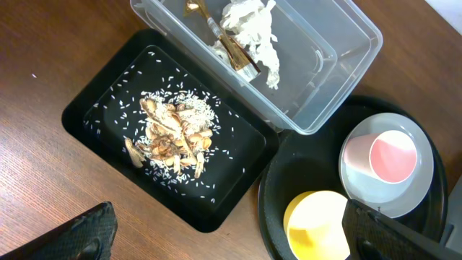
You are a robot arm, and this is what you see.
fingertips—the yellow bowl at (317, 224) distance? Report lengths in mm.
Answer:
368 millimeters
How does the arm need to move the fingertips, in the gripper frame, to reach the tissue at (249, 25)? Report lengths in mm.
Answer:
27 millimeters right, then 59 millimeters up, then 325 millimeters forward
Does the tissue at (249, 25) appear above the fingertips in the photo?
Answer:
yes
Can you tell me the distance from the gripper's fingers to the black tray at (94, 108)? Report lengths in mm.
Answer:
336 millimeters
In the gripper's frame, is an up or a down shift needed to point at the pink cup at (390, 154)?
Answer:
down
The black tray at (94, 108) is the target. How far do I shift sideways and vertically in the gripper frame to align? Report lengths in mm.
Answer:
207 millimeters left, then 52 millimeters down
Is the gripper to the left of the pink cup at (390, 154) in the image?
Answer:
yes
